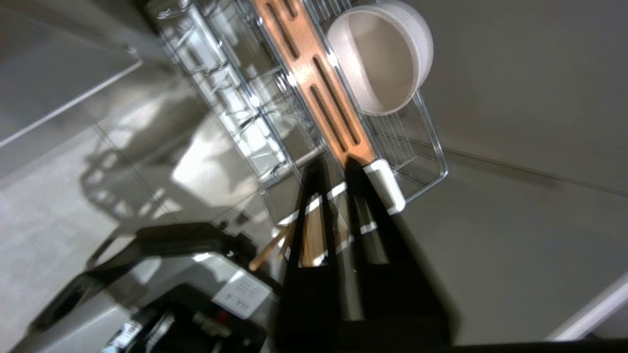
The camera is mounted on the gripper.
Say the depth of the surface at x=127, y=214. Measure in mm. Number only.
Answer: 862
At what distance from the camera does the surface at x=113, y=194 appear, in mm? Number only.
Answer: 843
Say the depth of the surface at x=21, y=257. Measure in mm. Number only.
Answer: 818
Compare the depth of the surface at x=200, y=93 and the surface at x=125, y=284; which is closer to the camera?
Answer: surface at x=125, y=284
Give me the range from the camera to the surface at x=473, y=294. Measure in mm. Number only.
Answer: 302
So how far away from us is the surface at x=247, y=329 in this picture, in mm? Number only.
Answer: 765
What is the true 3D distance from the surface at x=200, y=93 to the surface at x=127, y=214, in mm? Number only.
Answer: 384
